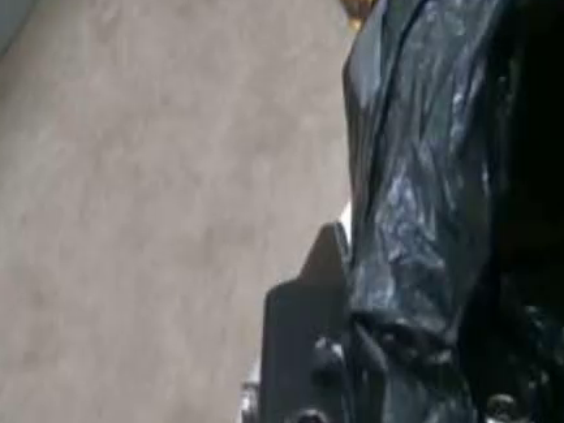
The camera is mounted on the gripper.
So how far is the point at (x=498, y=80) from the point at (x=181, y=180)? Use centimeters. A rough figure will do. Just the number.

54

the point at (x=255, y=64) vs the point at (x=11, y=283), which is further away

point at (x=255, y=64)

What's the depth to the point at (x=181, y=180)? Use centimeters. A rough figure will do. Just the number.

64

how far between the point at (x=11, y=283) and the point at (x=266, y=34)
Use centimeters. A rough figure will do. Just the number.

35

Check whether the point at (x=266, y=34) lies at a greater depth than the point at (x=8, y=221). Reply YES or NO.

YES

